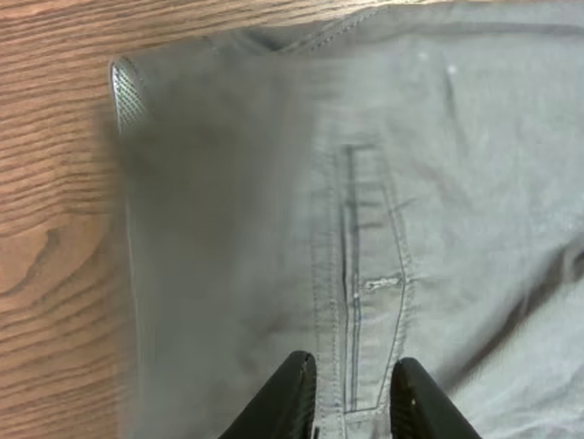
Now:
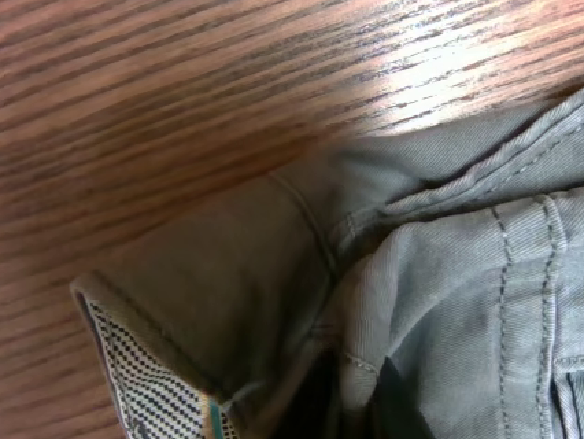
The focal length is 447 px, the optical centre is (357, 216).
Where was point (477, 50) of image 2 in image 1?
out of view
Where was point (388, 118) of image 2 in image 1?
[293, 13]
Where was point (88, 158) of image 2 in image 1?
[144, 10]
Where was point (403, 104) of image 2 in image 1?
[301, 7]
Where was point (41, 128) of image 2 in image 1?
out of view
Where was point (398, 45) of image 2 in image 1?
out of view
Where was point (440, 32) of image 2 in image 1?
out of view
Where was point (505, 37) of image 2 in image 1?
out of view
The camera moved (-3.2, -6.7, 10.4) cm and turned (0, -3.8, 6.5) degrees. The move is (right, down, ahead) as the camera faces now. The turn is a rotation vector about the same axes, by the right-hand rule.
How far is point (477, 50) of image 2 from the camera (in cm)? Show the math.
Match in image 1: out of view, so can't triangulate
Estimated depth: about 9.5 cm
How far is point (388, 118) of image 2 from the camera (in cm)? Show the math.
Match in image 1: (293, 13)
Lens distortion: small
Corrected for the turn = (293, 13) rotated by (0, 3.8, -6.5) degrees = (301, 22)
Disparity in y = 22 - 118 = -96 px
Pixels from centre = 22 - 216 = -194 px
Depth = (focal length * move down - pixels from centre * move ahead) / disparity = (447 * (-6.7) - (-194) * 10.4) / (-96) = (-2994.9 - (-2017.6)) / (-96) = -977.3 / (-96) = 10.2 cm
